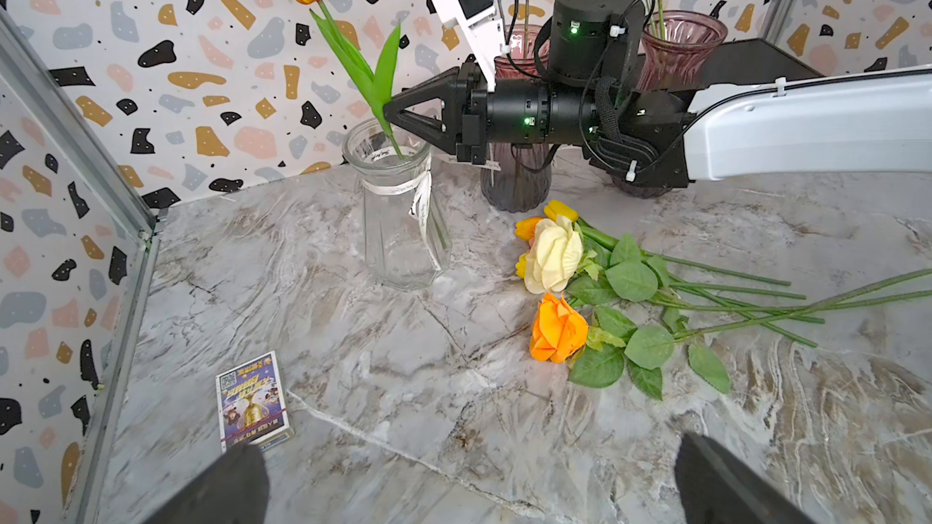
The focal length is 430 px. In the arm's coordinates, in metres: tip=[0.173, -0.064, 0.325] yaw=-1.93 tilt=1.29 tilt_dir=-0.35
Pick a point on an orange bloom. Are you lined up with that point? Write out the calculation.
Orange bloom: pixel (562, 328)
Going straight down, the gripper lands: below the picture
Error right in the picture: about 0.083 m
Error up in the picture: about 0.214 m
Picture right, in the arm's axes = (cos(yaw), sin(yaw)) = (cos(-1.93), sin(-1.93)) = (-0.352, -0.936)
Picture up, in the arm's axes = (-sin(yaw), cos(yaw)) = (0.936, -0.352)
Move = error right * picture right + error up * picture up = 0.083 * (-0.352, -0.936) + 0.214 * (0.936, -0.352) = (0.171, -0.153) m
Target = tip + move = (0.173, -0.064) + (0.171, -0.153) = (0.344, -0.217) m
Distance to move = sqrt(0.171^2 + (-0.153)^2) = 0.229 m
Lined up (within 0.02 m)? 0.229 >= 0.02, so no
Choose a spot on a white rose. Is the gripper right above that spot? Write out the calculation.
White rose: pixel (553, 257)
Going straight down, the gripper lands: below the picture
Error right in the picture: about 0.080 m
Error up in the picture: about 0.277 m
Picture right, in the arm's axes = (cos(yaw), sin(yaw)) = (cos(-1.93), sin(-1.93)) = (-0.352, -0.936)
Picture up, in the arm's axes = (-sin(yaw), cos(yaw)) = (0.936, -0.352)
Move = error right * picture right + error up * picture up = 0.080 * (-0.352, -0.936) + 0.277 * (0.936, -0.352) = (0.231, -0.172) m
Target = tip + move = (0.173, -0.064) + (0.231, -0.172) = (0.404, -0.236) m
Distance to move = sqrt(0.231^2 + (-0.172)^2) = 0.288 m
Lined up (within 0.02 m)? 0.288 >= 0.02, so no
